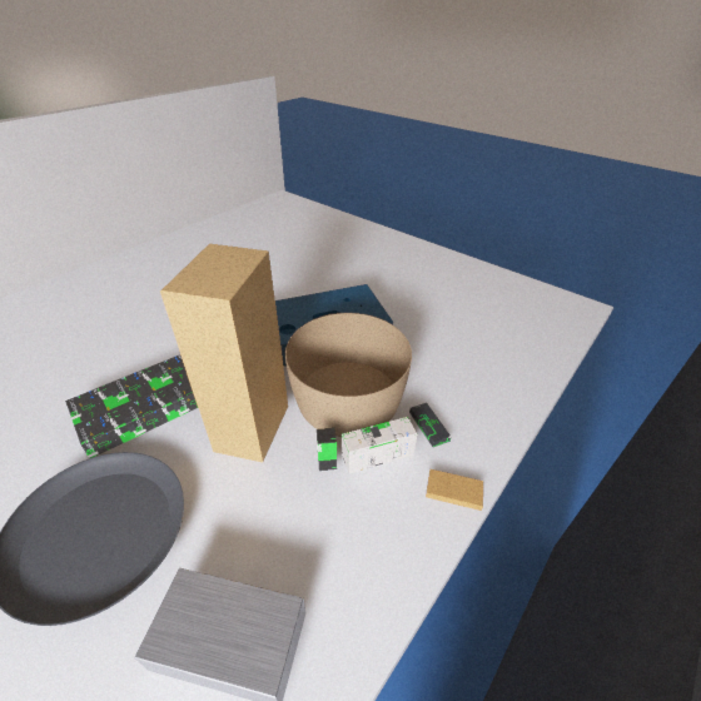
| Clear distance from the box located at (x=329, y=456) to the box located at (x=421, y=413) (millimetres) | 122 |
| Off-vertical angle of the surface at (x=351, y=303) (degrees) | 88 |
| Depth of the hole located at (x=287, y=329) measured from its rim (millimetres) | 10 |
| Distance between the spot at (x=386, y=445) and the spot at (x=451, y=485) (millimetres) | 90 |
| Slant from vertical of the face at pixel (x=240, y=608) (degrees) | 90 |
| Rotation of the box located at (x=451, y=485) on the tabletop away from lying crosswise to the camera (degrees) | 15 |
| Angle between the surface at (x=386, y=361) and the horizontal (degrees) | 81 |
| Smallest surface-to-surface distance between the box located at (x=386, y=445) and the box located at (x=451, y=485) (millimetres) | 30 |
